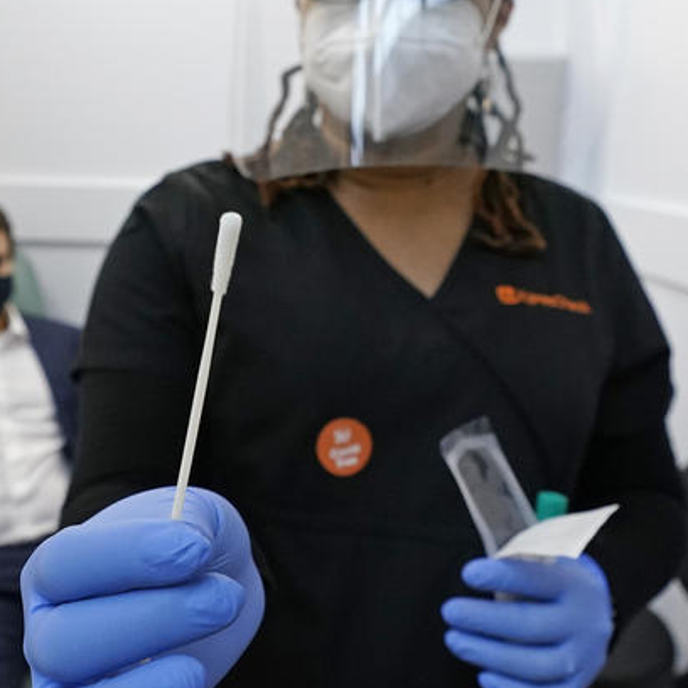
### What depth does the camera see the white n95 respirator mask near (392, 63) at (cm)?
97.9 cm.

